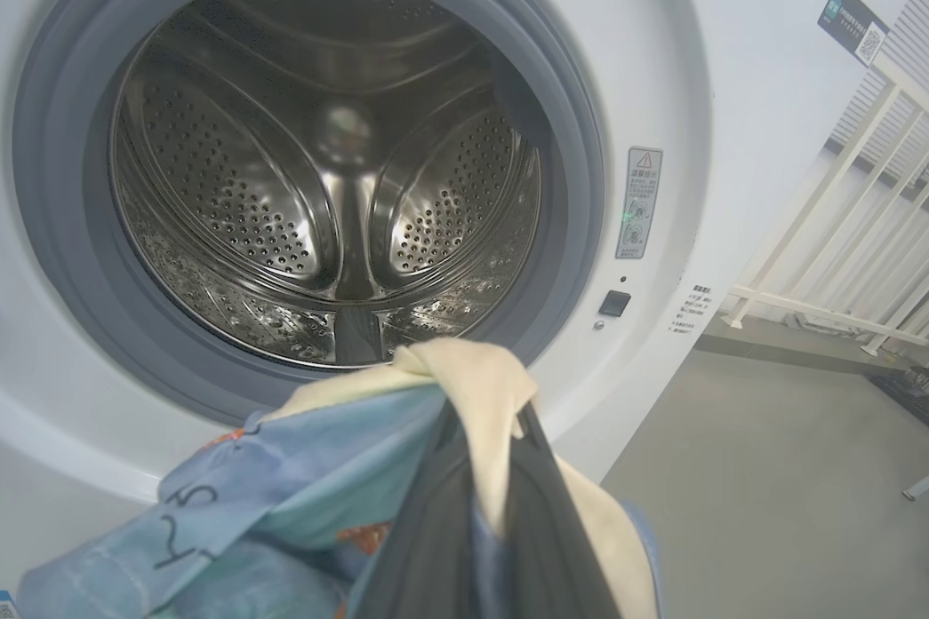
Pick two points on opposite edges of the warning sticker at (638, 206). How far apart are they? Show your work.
Actual size ≈ 7.9 cm
Edges: (632, 257), (646, 148)
Size in pixels = √((646 - 632)² + (257 - 148)²) = 110 px
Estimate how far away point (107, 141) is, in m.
0.20
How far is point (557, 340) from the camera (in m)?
0.36
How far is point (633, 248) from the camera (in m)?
0.32
